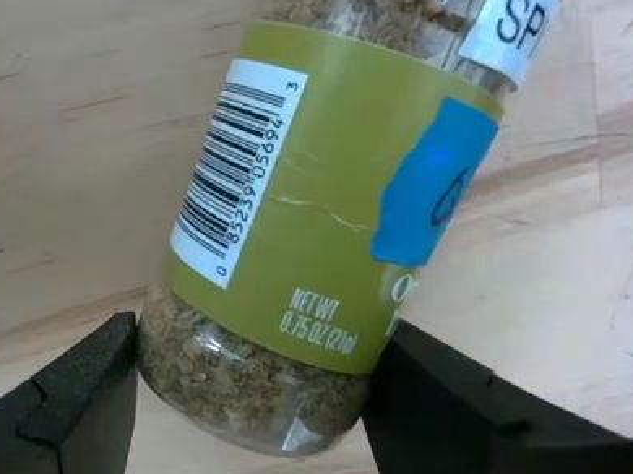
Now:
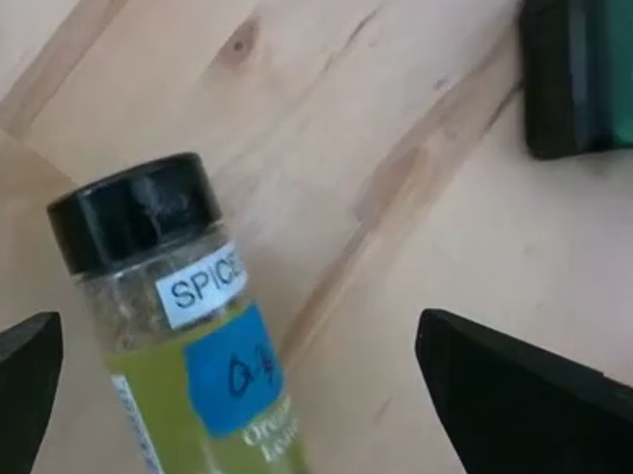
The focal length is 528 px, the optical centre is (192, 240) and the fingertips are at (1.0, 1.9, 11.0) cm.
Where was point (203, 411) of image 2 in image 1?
[388, 209]
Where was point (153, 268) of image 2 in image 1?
out of view
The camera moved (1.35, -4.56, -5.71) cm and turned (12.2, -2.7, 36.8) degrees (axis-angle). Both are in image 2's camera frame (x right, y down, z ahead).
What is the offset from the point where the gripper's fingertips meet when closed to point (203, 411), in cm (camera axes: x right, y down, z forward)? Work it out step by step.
Same point in image 1: (388, 209)
Lens distortion: small
Corrected for the turn = (388, 209) rotated by (-12.2, 2.7, -36.8) degrees = (389, 195)
Disparity in y = 195 - 411 = -216 px
Pixels from centre = 195 - 240 = -45 px
Depth = (focal length * move down - pixels from centre * move ahead) / disparity = (528 * (-4.56) - (-45) * (-5.71)) / (-216) = (-2407.68 - 256.95) / (-216) = -2664.63 / (-216) = 12.3 cm
Right of the camera = (x - centre x) * depth / focal length = (203 - 192) * 12.3 / 528 = 0.3 cm
Down from the camera = (y - centre y) * depth / focal length = (411 - 240) * 12.3 / 528 = 4.0 cm
From the fingertips = (right, down, depth) - fingertips = (0.3, 4.0, 12.3) - (1.0, 1.9, 11.0) = (-0.7, 2.1, 1.3) cm
Would the fingertips close on that exact spot? no
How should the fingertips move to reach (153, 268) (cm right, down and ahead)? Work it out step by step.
Same point in image 1: out of view, so can't triangulate
Depth: about 12.4 cm
Right of the camera = (x - centre x) * depth / focal length = (153 - 192) * 12.4 / 528 = -0.9 cm
Down from the camera = (y - centre y) * depth / focal length = (268 - 240) * 12.4 / 528 = 0.7 cm
From the fingertips = (right, down, depth) - fingertips = (-0.9, 0.7, 12.4) - (1.0, 1.9, 11.0) = (-1.9, -1.2, 1.4) cm
Would the fingertips close on that exact spot? no
